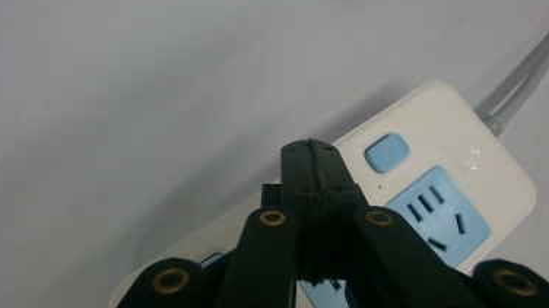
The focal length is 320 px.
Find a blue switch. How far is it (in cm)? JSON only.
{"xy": [386, 151], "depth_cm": 13.0}
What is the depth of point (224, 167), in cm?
14.8
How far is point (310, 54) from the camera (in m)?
0.17
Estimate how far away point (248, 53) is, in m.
0.17
